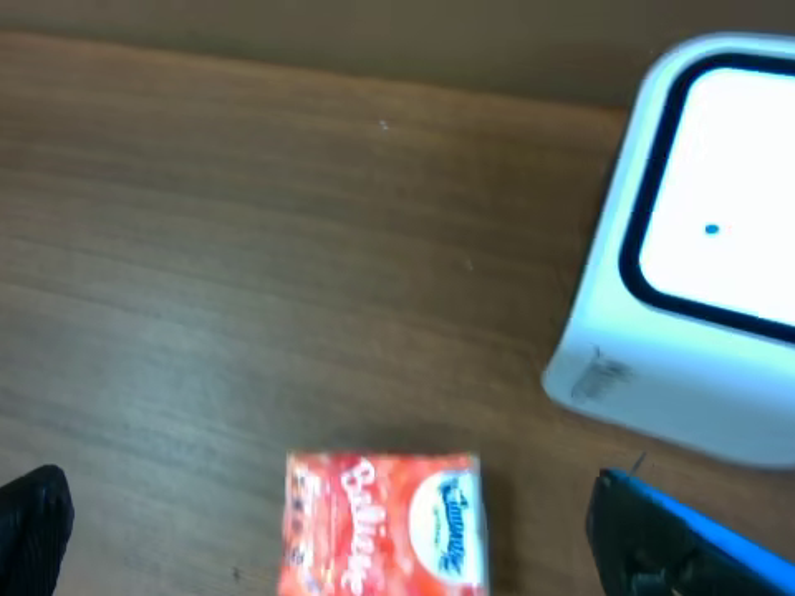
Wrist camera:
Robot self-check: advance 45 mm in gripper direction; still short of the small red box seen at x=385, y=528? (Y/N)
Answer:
Y.
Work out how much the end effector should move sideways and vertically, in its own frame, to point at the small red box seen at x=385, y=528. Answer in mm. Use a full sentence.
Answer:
Aligning the claw with the small red box seen at x=385, y=528 in the gripper's own frame takes 19 mm to the right and 80 mm down.
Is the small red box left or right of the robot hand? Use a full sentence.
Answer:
Horizontally, the small red box is offset from the gripper to the right.
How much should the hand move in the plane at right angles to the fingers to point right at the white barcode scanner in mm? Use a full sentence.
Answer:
Lining the jaws up with the white barcode scanner requires a translation of 125 mm to the right and 16 mm up.
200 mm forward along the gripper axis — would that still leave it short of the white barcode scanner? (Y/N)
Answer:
N.
